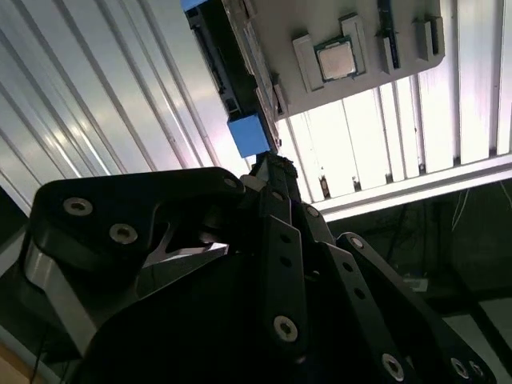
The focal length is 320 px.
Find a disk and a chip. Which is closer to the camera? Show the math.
Disk: at (250, 134), depth ≈ 20.4 cm
Chip: at (338, 60), depth ≈ 31.0 cm
Comparison: 20.4 < 31.0
Answer: disk
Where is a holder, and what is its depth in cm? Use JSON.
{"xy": [328, 19], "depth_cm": 29.9}
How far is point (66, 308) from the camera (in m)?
0.071
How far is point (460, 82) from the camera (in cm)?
33.1
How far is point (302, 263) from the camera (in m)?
0.089
